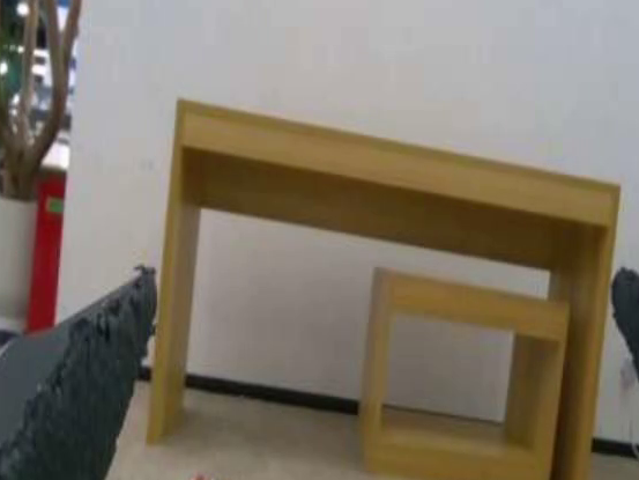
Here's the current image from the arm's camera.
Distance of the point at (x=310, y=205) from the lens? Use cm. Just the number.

187.5

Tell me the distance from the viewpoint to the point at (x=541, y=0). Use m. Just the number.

2.270

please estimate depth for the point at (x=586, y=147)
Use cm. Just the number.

227.1

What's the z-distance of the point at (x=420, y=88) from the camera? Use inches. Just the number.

88.5

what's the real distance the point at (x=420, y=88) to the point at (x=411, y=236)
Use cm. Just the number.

54.2

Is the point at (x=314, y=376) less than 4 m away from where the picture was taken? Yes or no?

yes

